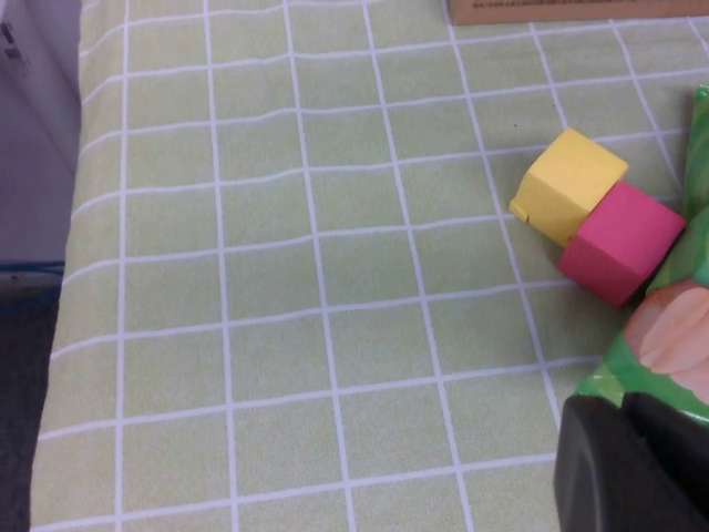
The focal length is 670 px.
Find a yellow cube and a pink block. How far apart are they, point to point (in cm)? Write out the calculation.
Yellow cube: at (572, 176), depth ≈ 32.4 cm
Pink block: at (628, 233), depth ≈ 30.9 cm
Offset in the image plane ≈ 3.5 cm
Depth offset = 32.4 - 30.9 = 1.5 cm
Straight-line distance = √(offset in the image plane² + depth offset²) = √(3.5² + 1.5²) = 3.8 cm
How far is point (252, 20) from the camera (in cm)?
42.2
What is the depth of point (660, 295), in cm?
28.0
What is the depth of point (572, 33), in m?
0.42
